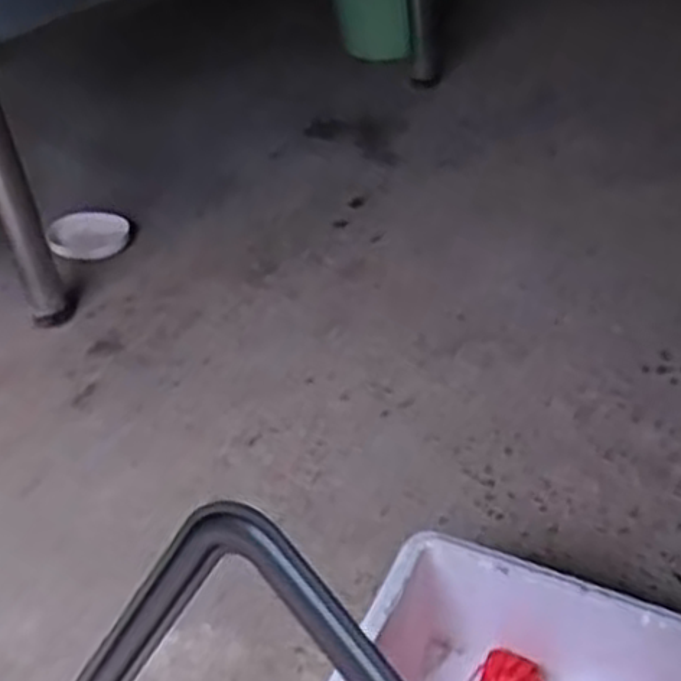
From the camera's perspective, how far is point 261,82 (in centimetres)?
186.8

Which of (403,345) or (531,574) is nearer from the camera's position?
(531,574)

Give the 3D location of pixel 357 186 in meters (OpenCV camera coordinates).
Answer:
(0.027, -0.256, 1.632)

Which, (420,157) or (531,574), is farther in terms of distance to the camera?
(420,157)

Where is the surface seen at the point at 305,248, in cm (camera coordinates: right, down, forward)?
(-5.2, -14.1, 151.4)

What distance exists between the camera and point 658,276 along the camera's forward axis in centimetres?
133.4

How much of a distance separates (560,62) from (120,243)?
0.898 m

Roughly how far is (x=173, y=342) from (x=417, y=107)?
0.741 meters

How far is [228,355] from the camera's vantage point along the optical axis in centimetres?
134.1

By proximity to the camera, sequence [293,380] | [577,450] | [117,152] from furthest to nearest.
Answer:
[117,152] → [293,380] → [577,450]

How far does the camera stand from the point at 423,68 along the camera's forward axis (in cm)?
196.3

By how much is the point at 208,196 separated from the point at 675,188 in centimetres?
77.2

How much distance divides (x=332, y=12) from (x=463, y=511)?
126.2cm

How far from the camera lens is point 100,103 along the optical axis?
6.633ft

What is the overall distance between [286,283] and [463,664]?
66.2cm

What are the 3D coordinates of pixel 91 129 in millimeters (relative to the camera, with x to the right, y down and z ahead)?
(-492, -426, 2018)

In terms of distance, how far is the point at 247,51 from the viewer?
187.7cm

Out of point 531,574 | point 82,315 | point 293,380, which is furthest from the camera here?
point 82,315

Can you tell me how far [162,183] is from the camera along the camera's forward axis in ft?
5.528

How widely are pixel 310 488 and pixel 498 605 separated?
32.5cm

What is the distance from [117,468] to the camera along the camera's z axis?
120.7 cm

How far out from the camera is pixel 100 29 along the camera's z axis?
76.39 inches

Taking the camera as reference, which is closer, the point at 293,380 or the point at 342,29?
the point at 293,380
